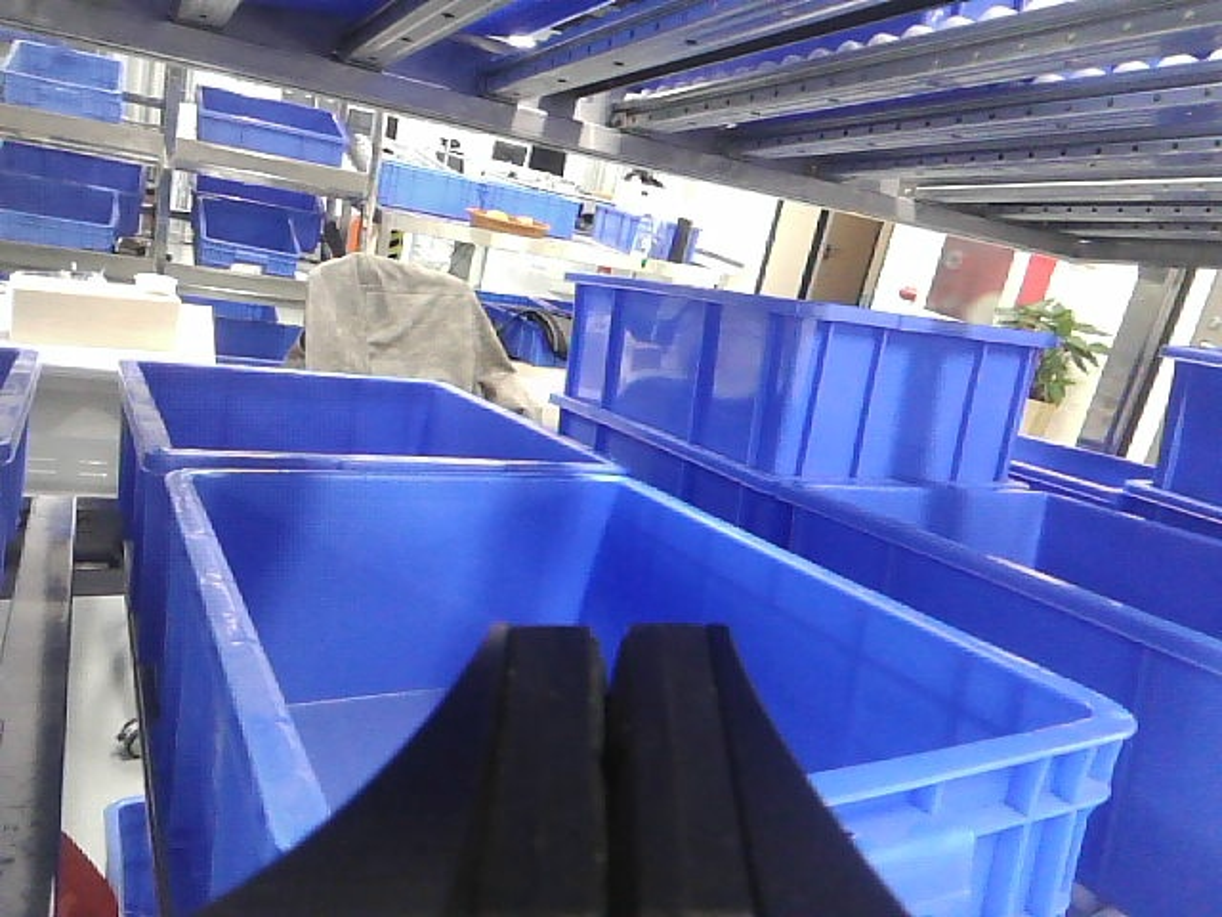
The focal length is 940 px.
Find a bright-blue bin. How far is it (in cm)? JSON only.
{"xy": [791, 386], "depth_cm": 83.3}
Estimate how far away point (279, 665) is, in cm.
60.7
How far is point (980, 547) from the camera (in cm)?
93.3
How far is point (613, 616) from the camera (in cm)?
69.2
